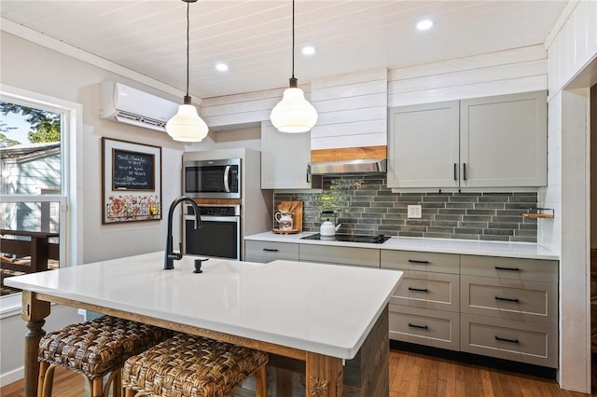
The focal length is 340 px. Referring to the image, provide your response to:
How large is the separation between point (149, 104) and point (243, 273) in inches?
87.1

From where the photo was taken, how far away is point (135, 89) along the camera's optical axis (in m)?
3.04

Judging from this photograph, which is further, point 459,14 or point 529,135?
point 529,135

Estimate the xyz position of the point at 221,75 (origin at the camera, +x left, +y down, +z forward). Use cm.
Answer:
(74, -119, 325)

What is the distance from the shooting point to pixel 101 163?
2914 millimetres

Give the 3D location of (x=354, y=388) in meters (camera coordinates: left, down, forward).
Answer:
(-0.21, 0.71, 1.27)

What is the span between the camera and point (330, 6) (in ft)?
6.88

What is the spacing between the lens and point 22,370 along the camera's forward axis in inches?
95.0

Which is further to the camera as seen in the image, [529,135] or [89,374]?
[529,135]

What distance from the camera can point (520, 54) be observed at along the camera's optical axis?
8.70 feet

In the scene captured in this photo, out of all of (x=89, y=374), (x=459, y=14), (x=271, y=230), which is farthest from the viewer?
(x=271, y=230)

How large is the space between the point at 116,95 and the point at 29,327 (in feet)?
6.32

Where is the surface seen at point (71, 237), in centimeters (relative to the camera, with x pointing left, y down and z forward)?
(184, 31, 273)

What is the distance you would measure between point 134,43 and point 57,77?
0.64m

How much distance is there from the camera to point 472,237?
3055 mm

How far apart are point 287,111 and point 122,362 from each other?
4.43 ft

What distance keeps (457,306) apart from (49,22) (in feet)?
11.7

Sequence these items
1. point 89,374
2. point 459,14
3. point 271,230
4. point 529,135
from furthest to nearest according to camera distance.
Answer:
point 271,230 > point 529,135 > point 459,14 > point 89,374

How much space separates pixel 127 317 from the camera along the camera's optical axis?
1353 mm

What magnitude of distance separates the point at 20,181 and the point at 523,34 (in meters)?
3.80

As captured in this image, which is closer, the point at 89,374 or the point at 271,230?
the point at 89,374

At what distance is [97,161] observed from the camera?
114 inches

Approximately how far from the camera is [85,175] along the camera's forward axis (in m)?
2.79
